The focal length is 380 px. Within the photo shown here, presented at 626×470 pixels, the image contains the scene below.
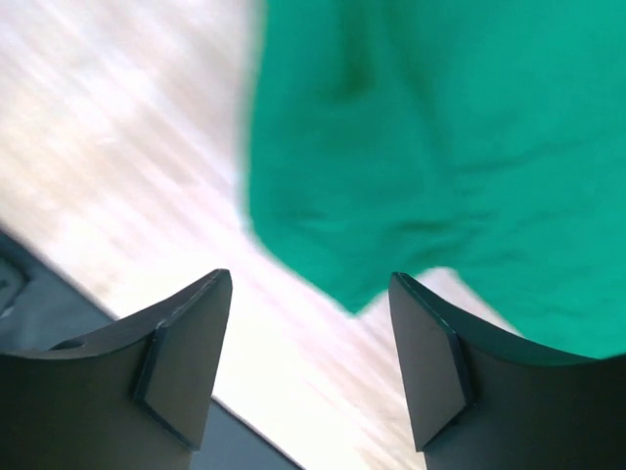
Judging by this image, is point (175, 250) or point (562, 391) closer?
point (562, 391)

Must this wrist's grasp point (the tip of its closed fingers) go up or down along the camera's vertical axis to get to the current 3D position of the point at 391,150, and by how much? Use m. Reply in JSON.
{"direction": "up", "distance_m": 0.063}

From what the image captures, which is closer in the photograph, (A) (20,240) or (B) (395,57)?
(B) (395,57)

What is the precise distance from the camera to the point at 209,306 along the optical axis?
120mm

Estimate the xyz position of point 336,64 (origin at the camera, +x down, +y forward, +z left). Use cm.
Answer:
(-8.6, 19.4, -1.1)

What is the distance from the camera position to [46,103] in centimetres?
21.6

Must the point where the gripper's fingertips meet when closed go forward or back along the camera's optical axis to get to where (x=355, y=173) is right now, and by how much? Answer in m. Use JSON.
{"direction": "forward", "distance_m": 0.063}

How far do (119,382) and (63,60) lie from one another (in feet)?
0.694

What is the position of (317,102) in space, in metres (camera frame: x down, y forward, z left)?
(-0.069, 0.201, -0.002)

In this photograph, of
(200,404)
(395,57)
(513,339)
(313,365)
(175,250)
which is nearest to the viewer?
(513,339)

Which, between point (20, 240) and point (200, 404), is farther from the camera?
point (20, 240)

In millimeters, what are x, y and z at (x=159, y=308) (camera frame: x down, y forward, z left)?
(20, 101, 41)

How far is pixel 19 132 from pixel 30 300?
117 millimetres

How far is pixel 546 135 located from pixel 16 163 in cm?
30.4

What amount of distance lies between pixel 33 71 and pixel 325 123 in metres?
0.164

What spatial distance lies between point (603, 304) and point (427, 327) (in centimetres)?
19.5

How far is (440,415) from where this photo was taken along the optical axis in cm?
8.8

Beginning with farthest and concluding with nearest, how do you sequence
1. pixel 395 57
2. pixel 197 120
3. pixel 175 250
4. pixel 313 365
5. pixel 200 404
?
1. pixel 313 365
2. pixel 175 250
3. pixel 197 120
4. pixel 395 57
5. pixel 200 404

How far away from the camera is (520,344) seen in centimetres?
7.8

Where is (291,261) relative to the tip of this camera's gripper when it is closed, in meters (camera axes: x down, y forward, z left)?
(-0.001, 0.087, 0.011)

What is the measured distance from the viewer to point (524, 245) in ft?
0.718

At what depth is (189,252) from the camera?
9.52 inches

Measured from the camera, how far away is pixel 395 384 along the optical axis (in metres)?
0.265

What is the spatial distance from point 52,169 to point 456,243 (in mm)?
246

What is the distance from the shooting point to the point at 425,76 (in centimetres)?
19.2

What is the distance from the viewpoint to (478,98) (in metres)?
0.193

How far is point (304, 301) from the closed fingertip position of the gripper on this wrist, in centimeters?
10.1
